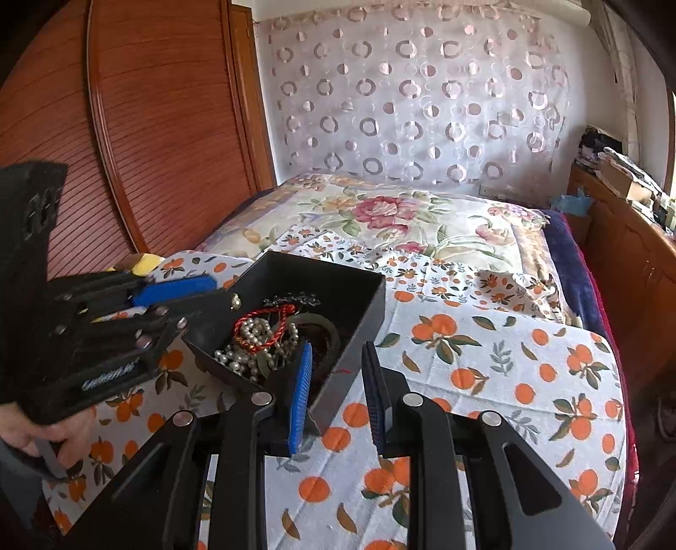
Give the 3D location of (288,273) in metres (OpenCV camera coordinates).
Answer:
(-0.048, -0.012, 0.257)

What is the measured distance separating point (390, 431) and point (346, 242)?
81.9cm

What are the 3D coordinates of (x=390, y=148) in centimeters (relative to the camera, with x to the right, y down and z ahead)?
(40.4, -102.3, 172.5)

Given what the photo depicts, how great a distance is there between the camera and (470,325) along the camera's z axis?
22.7cm

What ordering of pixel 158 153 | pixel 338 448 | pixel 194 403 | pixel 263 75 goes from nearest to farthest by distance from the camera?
pixel 338 448, pixel 194 403, pixel 158 153, pixel 263 75

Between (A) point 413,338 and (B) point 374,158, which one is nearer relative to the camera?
(A) point 413,338

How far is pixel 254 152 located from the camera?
3.838 feet

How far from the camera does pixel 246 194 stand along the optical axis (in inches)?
48.04

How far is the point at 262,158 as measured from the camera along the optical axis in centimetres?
194.7

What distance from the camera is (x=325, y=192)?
1196 millimetres

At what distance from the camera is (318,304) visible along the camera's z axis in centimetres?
24.7

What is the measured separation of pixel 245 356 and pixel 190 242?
3.080ft

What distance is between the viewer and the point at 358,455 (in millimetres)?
155

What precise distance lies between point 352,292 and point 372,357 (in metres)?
0.127

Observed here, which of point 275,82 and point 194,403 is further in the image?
point 275,82

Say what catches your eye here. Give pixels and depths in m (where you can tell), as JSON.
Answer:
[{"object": "pearl string", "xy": [249, 339]}, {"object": "black open box", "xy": [359, 292], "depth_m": 0.223}, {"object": "wooden sliding door", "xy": [127, 127]}, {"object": "red cord", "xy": [264, 315]}]

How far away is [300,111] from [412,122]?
2.903 ft

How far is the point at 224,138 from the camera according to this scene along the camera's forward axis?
3.225ft
